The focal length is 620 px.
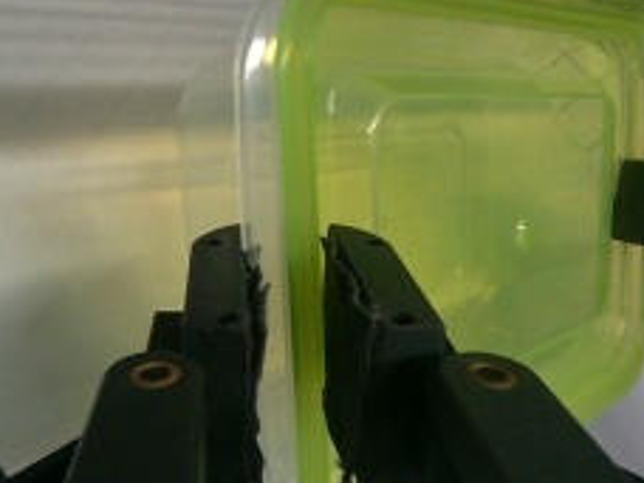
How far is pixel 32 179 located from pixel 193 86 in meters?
0.065

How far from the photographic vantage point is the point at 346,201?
164 millimetres

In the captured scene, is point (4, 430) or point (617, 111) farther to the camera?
point (617, 111)

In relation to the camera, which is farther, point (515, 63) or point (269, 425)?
point (515, 63)

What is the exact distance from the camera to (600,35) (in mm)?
197

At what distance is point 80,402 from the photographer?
125mm

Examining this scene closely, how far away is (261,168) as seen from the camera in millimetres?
99

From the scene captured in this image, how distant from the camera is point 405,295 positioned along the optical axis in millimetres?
87

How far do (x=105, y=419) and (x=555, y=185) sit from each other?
0.172m

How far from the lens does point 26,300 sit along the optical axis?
12.9 centimetres

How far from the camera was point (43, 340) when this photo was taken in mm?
127

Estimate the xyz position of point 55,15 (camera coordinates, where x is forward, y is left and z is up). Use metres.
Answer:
(0.175, 0.079, 0.067)

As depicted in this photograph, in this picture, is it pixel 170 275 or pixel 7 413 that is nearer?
pixel 7 413

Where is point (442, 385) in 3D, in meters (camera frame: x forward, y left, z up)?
(0.073, -0.014, -0.017)

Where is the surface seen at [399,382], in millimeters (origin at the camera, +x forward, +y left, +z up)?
(81, -10, -18)

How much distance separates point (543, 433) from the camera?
6.6 centimetres

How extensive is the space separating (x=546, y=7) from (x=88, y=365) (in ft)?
0.503

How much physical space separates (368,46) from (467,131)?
0.154 ft

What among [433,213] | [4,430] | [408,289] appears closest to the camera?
[408,289]

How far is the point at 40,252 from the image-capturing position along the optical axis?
136mm

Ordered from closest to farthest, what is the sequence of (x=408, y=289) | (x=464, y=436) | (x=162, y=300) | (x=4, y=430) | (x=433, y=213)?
(x=464, y=436) < (x=408, y=289) < (x=4, y=430) < (x=162, y=300) < (x=433, y=213)

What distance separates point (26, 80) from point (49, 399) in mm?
88

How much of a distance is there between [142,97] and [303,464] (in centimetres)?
12.3
